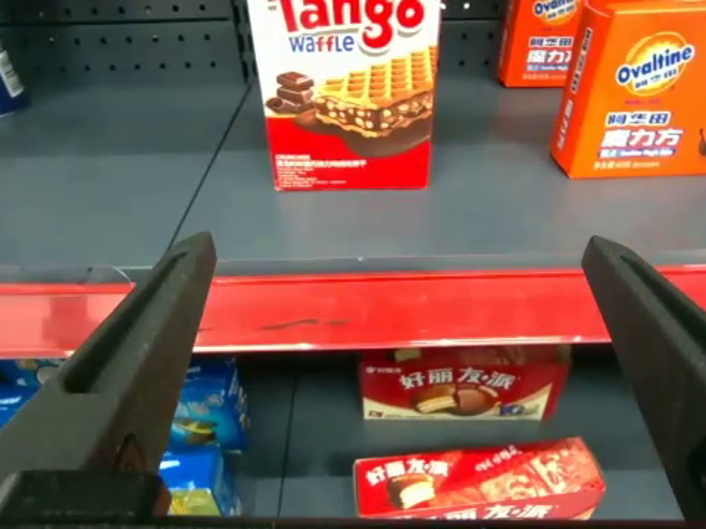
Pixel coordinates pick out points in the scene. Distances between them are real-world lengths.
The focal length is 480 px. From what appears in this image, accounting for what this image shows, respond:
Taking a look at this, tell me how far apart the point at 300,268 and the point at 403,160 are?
0.311 feet

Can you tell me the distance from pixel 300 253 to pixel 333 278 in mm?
23

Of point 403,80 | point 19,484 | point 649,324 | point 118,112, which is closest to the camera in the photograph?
point 19,484

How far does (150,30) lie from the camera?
48.7cm

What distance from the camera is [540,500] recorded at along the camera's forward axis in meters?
0.45

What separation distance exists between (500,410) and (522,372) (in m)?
0.07

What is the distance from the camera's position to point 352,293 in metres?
0.25

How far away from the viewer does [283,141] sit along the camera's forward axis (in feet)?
0.94

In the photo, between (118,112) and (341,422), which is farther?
(341,422)

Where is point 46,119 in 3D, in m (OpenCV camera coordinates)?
(-0.278, -0.132, 0.441)

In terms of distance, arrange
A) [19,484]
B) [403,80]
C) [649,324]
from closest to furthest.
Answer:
[19,484] → [649,324] → [403,80]

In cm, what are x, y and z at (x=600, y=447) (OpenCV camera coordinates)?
(31.0, 22.9, 58.7)

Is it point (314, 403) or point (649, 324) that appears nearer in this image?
point (649, 324)

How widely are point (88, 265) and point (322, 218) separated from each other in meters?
0.13

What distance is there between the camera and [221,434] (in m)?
0.53

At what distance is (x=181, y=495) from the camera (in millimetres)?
441

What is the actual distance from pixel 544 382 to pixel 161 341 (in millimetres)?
585

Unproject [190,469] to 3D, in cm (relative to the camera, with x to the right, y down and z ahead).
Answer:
(-15.1, 19.1, 45.0)

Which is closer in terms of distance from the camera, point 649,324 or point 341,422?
point 649,324

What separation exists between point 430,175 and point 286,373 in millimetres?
468

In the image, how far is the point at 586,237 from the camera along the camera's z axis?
9.89 inches

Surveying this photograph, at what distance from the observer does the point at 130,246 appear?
275mm

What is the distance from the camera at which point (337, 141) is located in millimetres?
284
